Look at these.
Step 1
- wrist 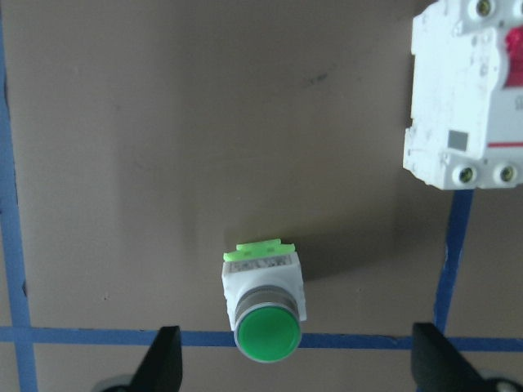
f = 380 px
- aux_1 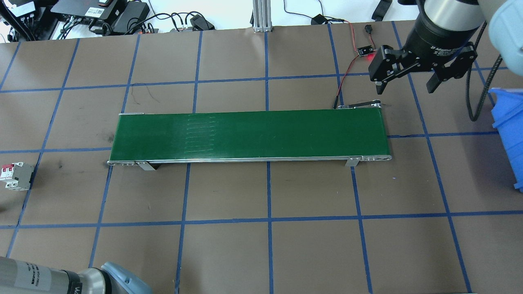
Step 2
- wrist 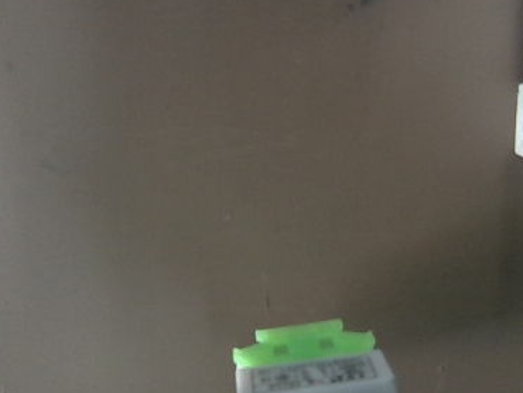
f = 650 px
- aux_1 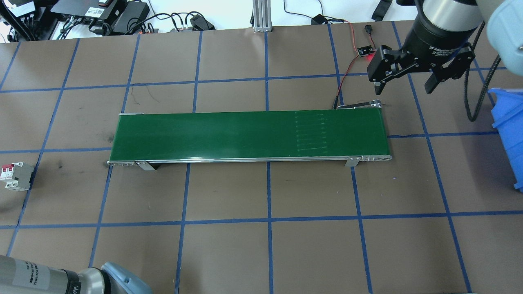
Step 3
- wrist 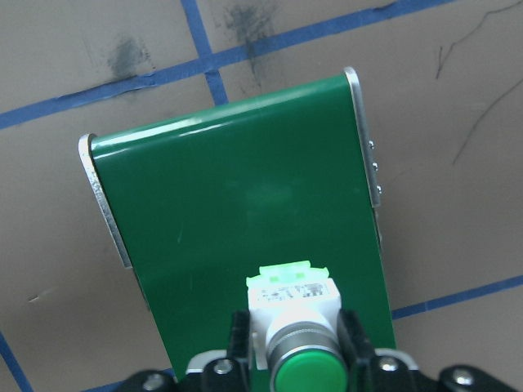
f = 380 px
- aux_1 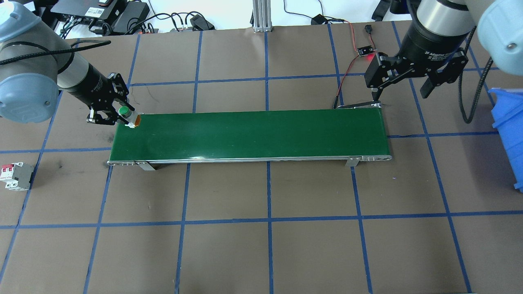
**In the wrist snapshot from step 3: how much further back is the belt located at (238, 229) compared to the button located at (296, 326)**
Approx. 88 mm

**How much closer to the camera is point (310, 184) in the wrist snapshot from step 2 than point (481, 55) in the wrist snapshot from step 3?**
81 mm

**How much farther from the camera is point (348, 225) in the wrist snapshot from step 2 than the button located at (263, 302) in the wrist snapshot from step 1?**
49 mm

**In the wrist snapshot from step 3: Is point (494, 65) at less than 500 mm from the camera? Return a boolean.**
True

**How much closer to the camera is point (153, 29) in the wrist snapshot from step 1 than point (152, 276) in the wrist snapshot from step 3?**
51 mm

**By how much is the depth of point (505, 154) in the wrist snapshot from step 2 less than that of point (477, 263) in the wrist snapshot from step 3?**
125 mm

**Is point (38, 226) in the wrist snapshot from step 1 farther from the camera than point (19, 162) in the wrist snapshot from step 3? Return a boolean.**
False

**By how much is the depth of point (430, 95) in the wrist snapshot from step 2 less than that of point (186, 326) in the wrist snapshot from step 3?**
49 mm

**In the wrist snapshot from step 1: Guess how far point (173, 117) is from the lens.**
Approx. 189 mm

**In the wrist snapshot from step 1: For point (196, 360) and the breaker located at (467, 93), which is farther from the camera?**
Point (196, 360)

